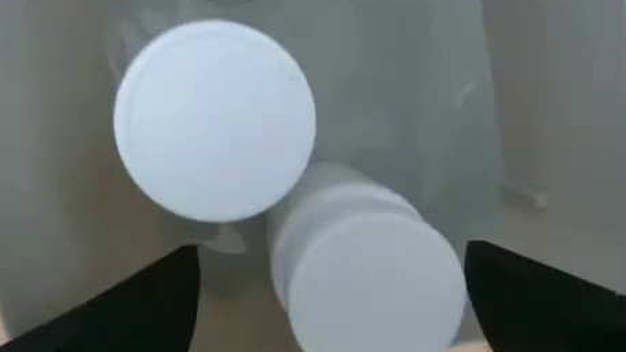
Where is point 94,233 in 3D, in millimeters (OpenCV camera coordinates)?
(-76, 20, 149)

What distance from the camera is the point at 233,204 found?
0.263 feet

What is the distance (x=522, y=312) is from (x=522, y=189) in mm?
91

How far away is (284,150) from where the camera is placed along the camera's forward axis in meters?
0.081

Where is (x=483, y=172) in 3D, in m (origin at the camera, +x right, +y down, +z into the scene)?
(0.061, -0.001, 0.163)

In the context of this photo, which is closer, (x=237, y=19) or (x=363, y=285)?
(x=363, y=285)

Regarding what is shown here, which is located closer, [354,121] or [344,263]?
[344,263]

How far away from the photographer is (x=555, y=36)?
0.519 ft

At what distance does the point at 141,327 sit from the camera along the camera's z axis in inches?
2.89

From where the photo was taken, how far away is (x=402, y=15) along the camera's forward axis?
5.90 inches

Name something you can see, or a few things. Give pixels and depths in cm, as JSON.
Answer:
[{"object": "white pill bottle", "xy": [365, 288], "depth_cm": 8.4}]

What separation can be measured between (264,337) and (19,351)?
114mm

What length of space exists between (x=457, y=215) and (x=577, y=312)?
93 mm

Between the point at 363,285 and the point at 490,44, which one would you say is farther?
the point at 490,44

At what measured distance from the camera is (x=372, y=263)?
8.3 cm

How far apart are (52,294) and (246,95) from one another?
0.123 m

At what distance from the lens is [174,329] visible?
0.286 feet

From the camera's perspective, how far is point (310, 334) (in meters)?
0.083
